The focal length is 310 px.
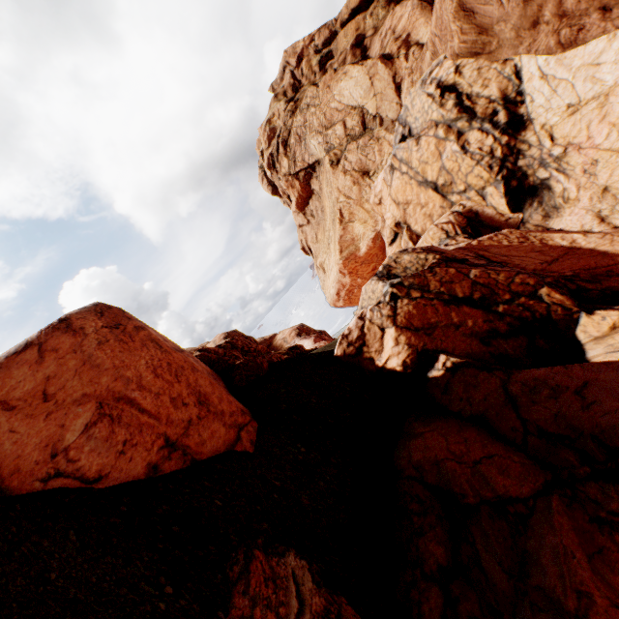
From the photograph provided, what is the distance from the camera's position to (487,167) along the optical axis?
13914mm

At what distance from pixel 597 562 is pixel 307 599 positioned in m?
3.99

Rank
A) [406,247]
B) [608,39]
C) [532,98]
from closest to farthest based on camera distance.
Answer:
[608,39]
[532,98]
[406,247]

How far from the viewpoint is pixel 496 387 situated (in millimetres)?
6688

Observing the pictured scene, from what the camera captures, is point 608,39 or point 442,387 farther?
point 608,39

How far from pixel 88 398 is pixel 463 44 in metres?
20.1

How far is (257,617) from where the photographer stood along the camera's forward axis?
178 inches

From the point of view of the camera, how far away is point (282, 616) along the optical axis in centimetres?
454

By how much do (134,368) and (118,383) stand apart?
43 centimetres

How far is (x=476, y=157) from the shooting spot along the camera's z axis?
1429 centimetres

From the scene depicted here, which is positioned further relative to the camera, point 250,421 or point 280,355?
point 280,355

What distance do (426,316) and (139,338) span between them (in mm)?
7493

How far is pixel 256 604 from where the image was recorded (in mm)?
4637

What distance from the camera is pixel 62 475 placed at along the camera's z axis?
550cm

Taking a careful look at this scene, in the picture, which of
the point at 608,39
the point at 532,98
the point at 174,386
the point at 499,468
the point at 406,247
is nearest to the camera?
the point at 499,468

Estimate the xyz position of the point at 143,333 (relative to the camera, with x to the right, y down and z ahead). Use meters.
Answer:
(-3.89, 0.56, 7.26)

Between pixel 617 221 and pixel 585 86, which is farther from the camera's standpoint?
pixel 585 86

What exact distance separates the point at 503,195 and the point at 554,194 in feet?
6.06

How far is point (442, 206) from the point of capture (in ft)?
55.6

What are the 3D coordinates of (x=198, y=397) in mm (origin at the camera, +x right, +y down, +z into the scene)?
(-2456, 1962, 6863)

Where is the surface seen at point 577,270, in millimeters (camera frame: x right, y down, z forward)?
(8082, -1180, 9320)

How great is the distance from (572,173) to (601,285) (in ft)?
19.6

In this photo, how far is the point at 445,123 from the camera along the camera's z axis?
50.7 ft
